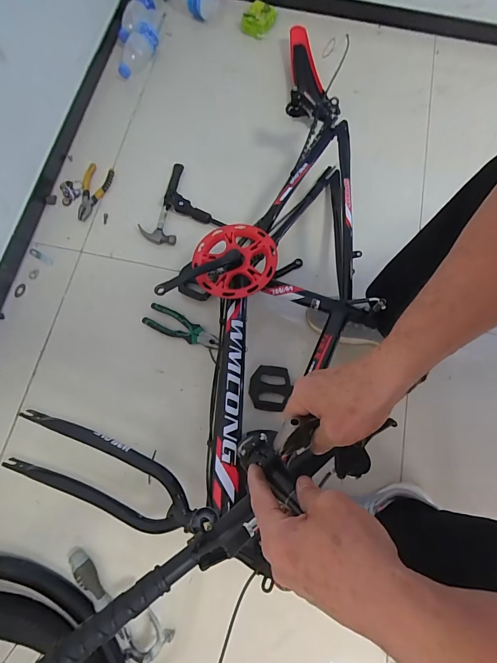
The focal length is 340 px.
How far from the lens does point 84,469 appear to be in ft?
2.255

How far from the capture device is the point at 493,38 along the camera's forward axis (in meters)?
0.957

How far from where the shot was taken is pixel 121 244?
31.94 inches

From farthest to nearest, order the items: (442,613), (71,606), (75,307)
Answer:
(75,307), (71,606), (442,613)

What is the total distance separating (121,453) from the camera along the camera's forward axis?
59.2cm

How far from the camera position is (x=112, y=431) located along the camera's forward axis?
28.07 inches

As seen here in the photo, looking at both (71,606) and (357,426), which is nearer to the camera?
(357,426)

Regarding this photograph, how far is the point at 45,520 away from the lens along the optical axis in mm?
658

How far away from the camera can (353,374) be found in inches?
11.99

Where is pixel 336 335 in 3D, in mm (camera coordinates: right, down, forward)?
(167, 9, 647)

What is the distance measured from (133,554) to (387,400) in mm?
594

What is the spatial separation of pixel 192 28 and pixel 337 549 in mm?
1227

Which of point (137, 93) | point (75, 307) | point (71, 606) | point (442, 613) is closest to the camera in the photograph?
point (442, 613)

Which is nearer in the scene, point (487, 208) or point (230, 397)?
point (487, 208)

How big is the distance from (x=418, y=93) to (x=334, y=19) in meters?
0.328

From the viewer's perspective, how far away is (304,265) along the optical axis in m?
0.835

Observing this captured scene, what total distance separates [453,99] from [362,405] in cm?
126.1

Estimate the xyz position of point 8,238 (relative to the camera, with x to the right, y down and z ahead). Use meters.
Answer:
(-0.512, -0.196, 0.751)

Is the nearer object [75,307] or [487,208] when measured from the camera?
[487,208]

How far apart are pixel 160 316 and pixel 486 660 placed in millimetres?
712

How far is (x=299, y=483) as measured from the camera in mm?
317

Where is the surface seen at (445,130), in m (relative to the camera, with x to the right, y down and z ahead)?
(0.660, -0.670, 1.169)

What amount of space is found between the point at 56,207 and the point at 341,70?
0.789 metres
